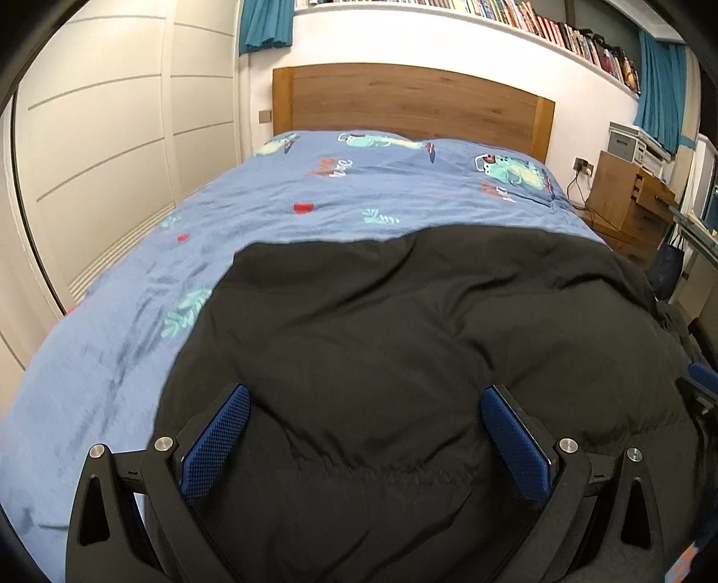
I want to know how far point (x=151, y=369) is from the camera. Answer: The camera is 23.8 centimetres from point (x=151, y=369).
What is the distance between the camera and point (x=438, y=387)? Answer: It's 11.3 centimetres away.
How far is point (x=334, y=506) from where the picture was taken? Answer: It's about 8.1 centimetres away.
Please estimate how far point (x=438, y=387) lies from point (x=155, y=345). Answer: That's roughly 32.2 centimetres.
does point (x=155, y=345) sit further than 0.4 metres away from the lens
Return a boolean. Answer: False
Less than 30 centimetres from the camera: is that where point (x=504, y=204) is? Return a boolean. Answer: False
